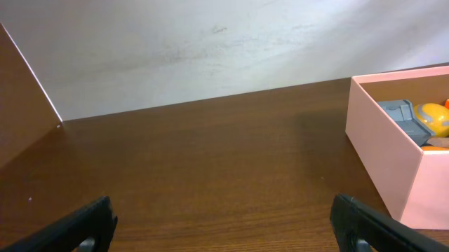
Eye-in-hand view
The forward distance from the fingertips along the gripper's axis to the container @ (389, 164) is 14 centimeters.
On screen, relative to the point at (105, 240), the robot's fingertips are higher.
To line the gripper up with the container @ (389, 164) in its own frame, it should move 19 centimeters to the right and 8 centimeters down.
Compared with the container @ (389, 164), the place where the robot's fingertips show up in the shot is lower.
